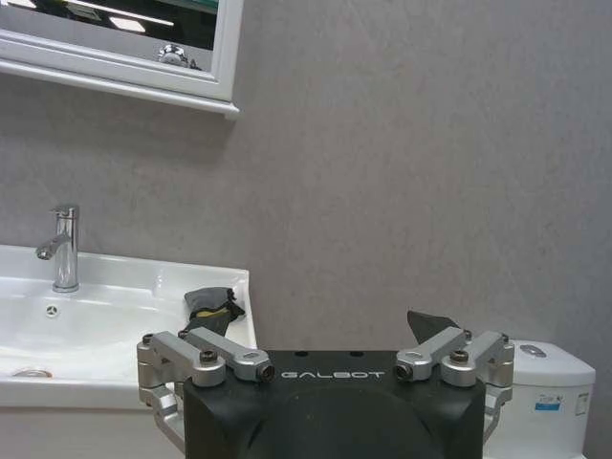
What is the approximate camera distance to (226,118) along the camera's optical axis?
87.8 cm

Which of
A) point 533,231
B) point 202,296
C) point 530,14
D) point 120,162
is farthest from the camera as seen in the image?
point 533,231

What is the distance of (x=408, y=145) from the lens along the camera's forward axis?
0.971m

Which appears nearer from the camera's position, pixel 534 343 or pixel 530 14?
pixel 530 14

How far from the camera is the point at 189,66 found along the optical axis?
30.59 inches

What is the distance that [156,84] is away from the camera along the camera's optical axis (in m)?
0.737

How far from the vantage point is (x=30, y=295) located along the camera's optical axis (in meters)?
0.768

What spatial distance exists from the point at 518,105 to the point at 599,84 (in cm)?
25.7

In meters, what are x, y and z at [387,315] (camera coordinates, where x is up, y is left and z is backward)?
(-0.236, -0.244, -1.049)

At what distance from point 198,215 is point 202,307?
0.268 m

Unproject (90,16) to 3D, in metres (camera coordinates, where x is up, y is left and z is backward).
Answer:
(0.431, 0.422, -0.735)

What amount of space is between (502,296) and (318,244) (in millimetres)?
590

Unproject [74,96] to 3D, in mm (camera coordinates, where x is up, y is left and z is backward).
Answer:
(299, 501, -810)

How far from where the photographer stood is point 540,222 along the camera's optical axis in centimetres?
107.9

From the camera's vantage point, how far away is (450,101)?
97.0cm

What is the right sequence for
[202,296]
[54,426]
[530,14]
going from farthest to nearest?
[530,14] > [202,296] > [54,426]

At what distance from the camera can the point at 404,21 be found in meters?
0.912

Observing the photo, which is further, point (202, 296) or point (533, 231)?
point (533, 231)

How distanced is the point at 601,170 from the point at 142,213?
1.288 meters

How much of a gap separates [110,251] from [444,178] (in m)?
0.874

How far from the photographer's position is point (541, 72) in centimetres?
100.0

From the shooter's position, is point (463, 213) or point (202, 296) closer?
point (202, 296)

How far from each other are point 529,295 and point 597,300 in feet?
0.840
